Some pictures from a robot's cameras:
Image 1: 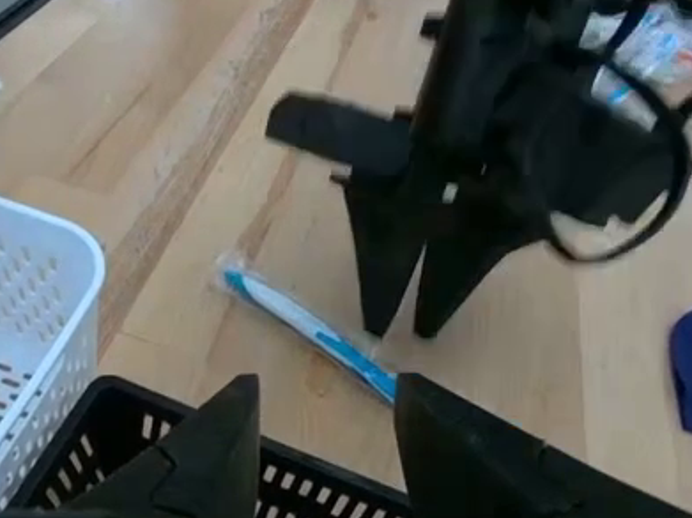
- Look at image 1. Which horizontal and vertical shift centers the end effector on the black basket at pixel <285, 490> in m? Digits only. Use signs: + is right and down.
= (-0.005, 0.084)
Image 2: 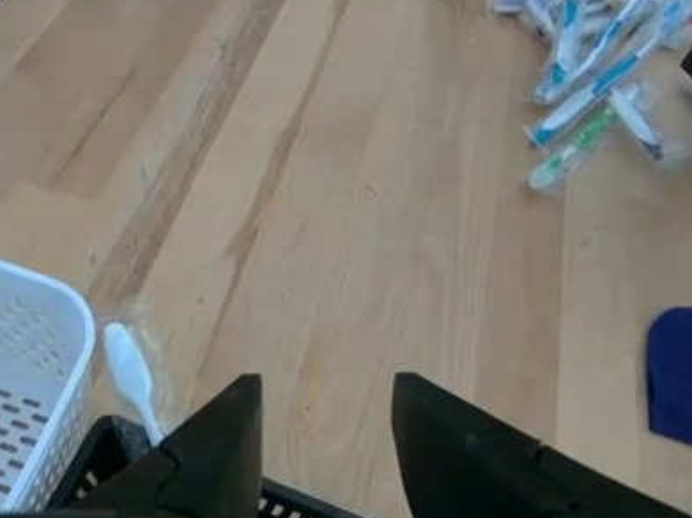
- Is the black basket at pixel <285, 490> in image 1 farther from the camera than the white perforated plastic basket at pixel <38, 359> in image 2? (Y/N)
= N
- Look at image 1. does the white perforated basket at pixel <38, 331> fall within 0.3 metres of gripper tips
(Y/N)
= Y
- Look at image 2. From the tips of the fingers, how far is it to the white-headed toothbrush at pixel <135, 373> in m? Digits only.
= 0.122
